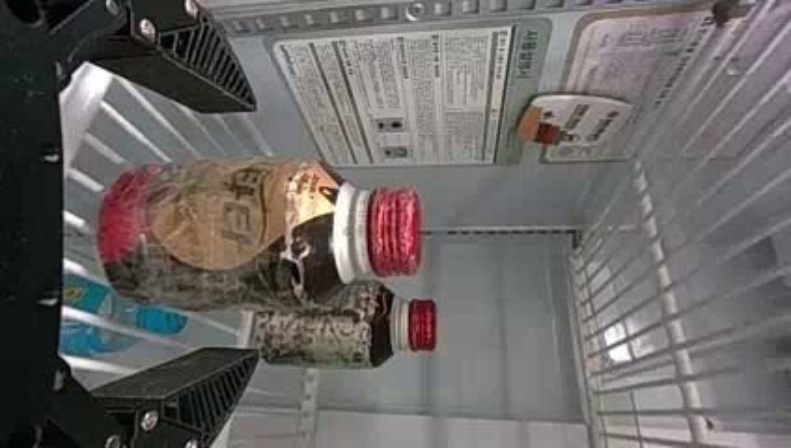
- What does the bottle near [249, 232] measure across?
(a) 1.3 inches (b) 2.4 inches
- (b)
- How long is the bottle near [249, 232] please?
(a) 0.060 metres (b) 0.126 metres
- (b)
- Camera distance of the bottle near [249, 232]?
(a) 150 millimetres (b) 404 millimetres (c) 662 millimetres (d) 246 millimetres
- (a)
